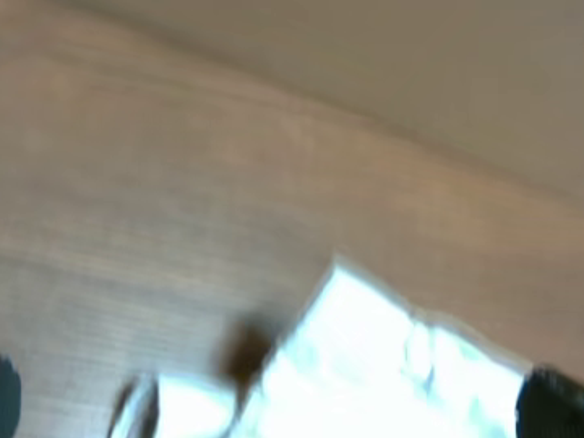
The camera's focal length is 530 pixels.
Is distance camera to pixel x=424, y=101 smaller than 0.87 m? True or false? True
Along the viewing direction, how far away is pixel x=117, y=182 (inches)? 10.9 in
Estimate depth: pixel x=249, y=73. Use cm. 35.4 cm
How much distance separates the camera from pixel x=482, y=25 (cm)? 30.3 cm
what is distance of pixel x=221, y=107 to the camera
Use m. 0.332 m
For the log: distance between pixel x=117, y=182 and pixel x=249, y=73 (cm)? 12.7 cm
